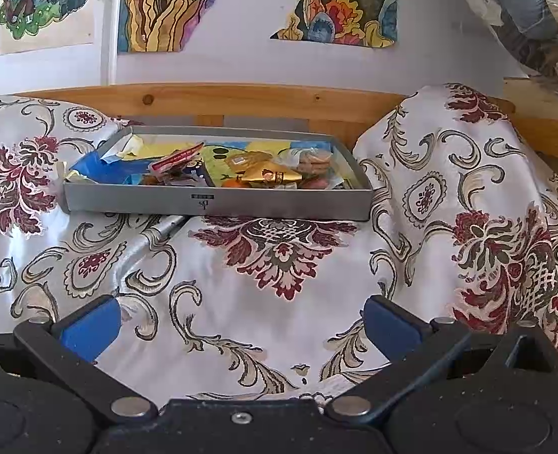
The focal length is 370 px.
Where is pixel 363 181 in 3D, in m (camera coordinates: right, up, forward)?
(0.100, 0.053, 0.432)

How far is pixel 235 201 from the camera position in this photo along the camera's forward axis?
0.390 meters

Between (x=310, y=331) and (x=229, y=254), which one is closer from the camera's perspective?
(x=310, y=331)

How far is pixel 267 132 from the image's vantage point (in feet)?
1.994

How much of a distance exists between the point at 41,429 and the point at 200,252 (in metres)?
0.308

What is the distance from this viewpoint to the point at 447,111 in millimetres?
441

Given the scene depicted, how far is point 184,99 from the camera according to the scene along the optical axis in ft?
1.920

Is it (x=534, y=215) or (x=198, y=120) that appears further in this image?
(x=198, y=120)

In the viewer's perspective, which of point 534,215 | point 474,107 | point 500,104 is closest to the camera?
point 534,215

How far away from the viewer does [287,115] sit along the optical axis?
1.976 feet

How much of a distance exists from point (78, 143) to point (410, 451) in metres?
0.530

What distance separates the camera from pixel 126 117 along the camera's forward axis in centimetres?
58.6

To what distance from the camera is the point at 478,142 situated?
1.244 feet

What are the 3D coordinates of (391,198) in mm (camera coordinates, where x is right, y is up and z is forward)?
(126, 31, 407)

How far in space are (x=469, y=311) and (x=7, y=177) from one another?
1.686 ft

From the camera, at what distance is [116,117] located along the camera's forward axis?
58.5 centimetres

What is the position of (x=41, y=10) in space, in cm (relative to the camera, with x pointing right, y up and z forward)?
(-47.6, 44.1, 55.9)

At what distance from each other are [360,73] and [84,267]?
0.571 metres

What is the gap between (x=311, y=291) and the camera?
0.326 meters

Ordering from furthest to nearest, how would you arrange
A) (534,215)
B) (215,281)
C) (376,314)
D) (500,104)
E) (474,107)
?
1. (500,104)
2. (474,107)
3. (215,281)
4. (534,215)
5. (376,314)

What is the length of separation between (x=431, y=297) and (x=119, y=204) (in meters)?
0.328

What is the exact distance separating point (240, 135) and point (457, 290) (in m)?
0.443

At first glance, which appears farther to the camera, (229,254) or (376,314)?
(229,254)
